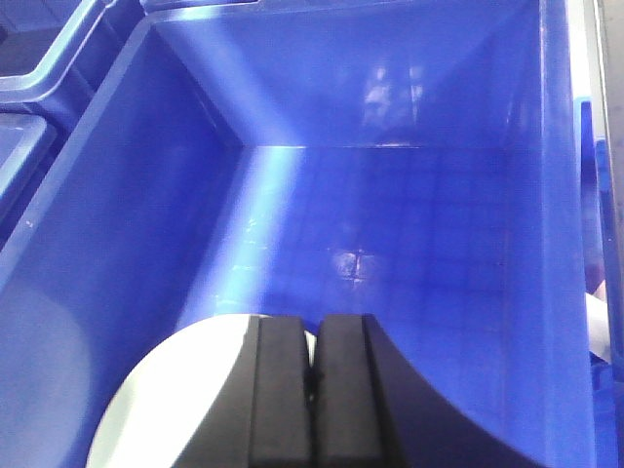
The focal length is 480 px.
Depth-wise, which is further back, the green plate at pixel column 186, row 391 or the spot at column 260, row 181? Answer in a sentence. When the green plate at pixel column 186, row 391 and the spot at column 260, row 181 are compared by camera distance, the farther is the spot at column 260, row 181.
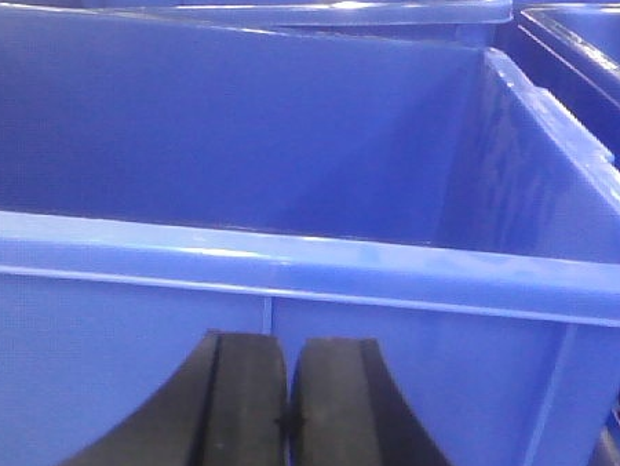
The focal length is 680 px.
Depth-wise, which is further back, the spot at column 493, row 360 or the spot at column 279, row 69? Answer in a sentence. When the spot at column 493, row 360 and the spot at column 279, row 69 are compared by camera distance, the farther is the spot at column 279, row 69.
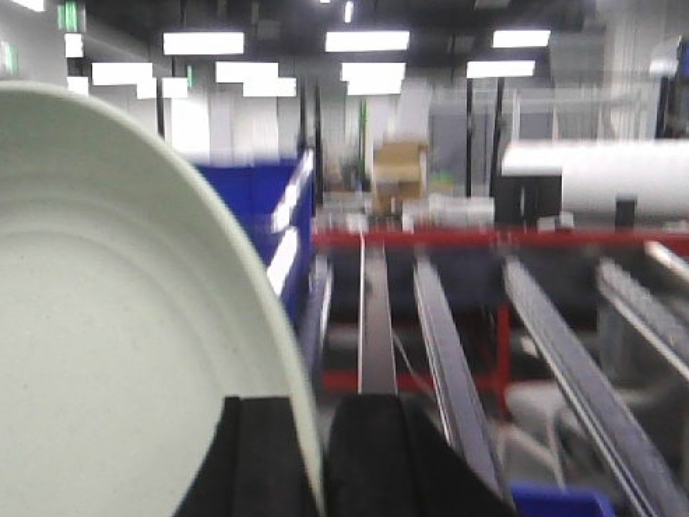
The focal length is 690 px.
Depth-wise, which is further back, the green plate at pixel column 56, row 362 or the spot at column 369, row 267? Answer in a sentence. When the green plate at pixel column 56, row 362 and the spot at column 369, row 267 are compared by camera distance, the farther is the spot at column 369, row 267.
